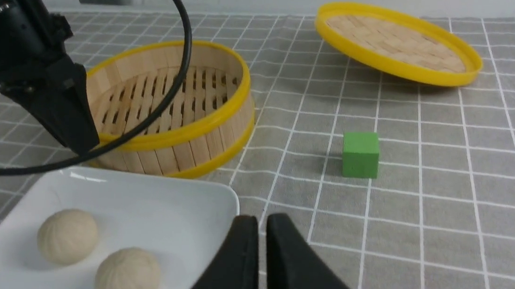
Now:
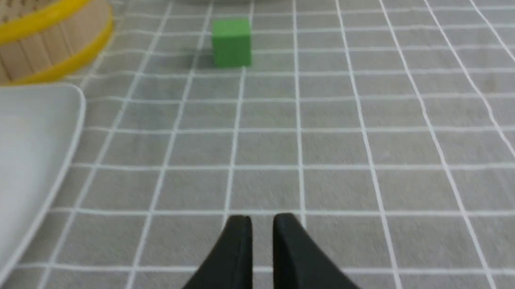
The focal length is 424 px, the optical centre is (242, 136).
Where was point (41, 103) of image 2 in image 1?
[203, 198]
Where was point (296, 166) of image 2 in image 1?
out of view
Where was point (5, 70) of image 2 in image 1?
[176, 163]
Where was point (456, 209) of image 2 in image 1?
out of view
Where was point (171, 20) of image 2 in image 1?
[304, 117]
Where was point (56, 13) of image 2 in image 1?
[219, 121]
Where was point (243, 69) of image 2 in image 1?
[369, 181]
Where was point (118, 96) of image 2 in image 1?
[261, 197]
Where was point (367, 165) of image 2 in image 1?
out of view
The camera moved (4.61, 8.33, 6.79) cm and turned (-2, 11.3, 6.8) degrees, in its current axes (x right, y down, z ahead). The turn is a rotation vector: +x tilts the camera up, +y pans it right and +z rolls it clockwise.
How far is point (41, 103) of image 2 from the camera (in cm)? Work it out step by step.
Match in image 1: (203, 198)
Lens distortion: small
With the camera's turn undone = (203, 198) rotated by (2, -11.3, -6.8) degrees = (124, 194)
Shift in y = 194 - 103 = 91 px
Pixels from centre = 194 - 136 = 58 px
Depth = (focal length * move down - pixels from centre * move ahead) / shift = (424 * 8.33 - 58 * 6.79) / 91 = (3531.92 - 393.82) / 91 = 3138.1 / 91 = 34.5 cm
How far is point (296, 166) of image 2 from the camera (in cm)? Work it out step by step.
Match in image 1: out of view, so can't triangulate
Depth: about 30.0 cm
